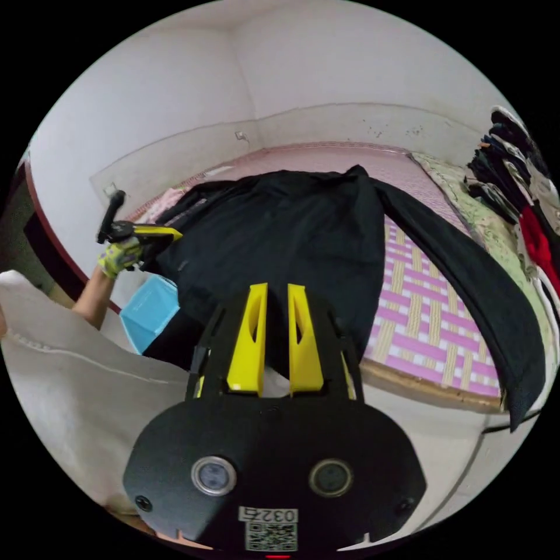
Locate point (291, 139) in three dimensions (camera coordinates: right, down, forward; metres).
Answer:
(0.148, -1.801, 1.551)

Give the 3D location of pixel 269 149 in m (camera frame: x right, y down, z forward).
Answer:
(-0.136, -1.816, 1.739)

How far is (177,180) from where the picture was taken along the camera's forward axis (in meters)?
1.237

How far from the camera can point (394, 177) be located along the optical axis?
0.525 metres

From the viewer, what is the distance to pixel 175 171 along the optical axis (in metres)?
1.175

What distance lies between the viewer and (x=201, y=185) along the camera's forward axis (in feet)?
2.017

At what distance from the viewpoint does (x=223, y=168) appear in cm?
144.6

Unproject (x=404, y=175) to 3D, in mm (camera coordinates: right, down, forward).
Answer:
(615, -541, 552)

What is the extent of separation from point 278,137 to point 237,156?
0.592 meters

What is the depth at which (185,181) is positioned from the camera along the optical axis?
1.306m

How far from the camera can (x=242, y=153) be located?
5.319 ft

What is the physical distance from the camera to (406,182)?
0.480 metres

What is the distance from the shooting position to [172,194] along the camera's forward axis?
809 millimetres
